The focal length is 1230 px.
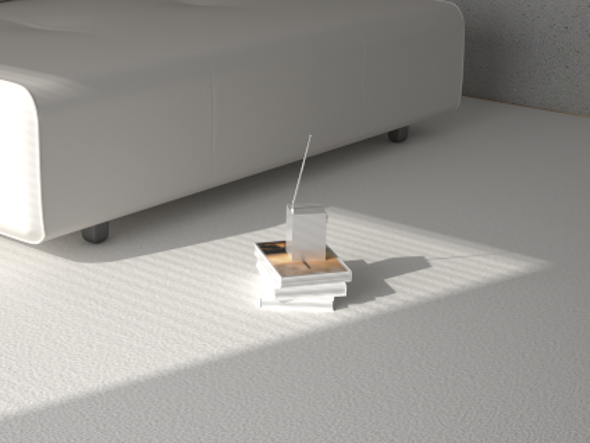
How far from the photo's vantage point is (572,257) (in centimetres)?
355

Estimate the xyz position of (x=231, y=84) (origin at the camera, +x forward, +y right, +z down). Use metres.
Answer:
(3.77, -0.20, -0.42)

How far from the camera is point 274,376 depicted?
2773 millimetres

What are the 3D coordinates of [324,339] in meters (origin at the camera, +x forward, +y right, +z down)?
(2.97, 0.07, 0.28)

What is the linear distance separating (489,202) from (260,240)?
0.84 m

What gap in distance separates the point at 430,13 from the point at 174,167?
1449 mm

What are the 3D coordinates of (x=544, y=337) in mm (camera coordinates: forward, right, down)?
(2999, 606, 281)

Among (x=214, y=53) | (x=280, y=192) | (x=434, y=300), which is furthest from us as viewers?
(x=280, y=192)

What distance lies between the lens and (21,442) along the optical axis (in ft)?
8.12

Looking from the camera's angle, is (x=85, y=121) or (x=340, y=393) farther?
(x=85, y=121)

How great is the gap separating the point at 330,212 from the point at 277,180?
39 cm

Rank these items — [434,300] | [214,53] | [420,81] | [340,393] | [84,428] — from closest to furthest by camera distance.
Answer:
[84,428] → [340,393] → [434,300] → [214,53] → [420,81]

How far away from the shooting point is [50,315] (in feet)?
10.1

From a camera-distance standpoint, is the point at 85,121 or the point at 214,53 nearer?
the point at 85,121

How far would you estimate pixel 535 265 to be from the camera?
3478 mm

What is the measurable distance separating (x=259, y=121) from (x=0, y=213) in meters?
0.93

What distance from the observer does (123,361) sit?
2.84 meters

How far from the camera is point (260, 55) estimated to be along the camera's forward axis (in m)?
3.88

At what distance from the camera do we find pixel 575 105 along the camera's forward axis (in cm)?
524

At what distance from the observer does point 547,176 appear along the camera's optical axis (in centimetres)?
434

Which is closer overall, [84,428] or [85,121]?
[84,428]

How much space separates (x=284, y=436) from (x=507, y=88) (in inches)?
128

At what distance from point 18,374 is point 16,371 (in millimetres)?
17
